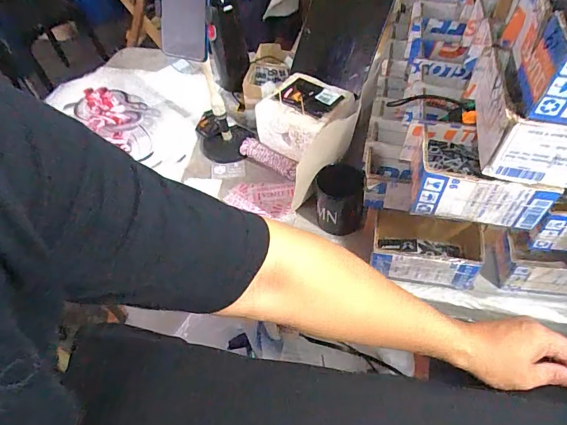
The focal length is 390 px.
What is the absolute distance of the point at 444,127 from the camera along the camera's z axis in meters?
0.470

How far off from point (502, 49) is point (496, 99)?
66 mm

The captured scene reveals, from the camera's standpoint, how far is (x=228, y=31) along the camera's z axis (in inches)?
34.57

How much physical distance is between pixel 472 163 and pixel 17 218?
1.459 feet

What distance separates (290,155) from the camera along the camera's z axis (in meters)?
0.768

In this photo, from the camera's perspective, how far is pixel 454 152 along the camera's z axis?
1.550 ft

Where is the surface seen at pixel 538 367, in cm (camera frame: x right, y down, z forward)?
(25.9, 15.8, 37.2)

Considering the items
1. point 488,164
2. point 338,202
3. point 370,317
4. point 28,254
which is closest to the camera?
point 28,254

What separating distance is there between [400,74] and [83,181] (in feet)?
2.175

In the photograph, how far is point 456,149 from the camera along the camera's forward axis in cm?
47.3

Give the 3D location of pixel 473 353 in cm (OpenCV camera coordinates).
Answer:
(19.2, 14.2, 37.6)

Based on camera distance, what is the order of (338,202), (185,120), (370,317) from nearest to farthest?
1. (370,317)
2. (338,202)
3. (185,120)

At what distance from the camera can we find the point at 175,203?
27.2 centimetres

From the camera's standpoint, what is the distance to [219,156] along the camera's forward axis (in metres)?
0.839

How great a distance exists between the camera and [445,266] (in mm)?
536

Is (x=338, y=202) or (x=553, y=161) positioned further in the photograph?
(x=338, y=202)

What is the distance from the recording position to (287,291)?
1.057ft

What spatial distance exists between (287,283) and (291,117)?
454 millimetres

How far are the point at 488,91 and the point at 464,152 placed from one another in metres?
0.078

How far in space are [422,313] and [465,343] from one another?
0.057 metres

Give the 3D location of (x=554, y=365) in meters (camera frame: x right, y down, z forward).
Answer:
(0.276, 0.156, 0.373)

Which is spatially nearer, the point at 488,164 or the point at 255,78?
the point at 488,164

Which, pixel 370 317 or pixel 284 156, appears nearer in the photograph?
pixel 370 317
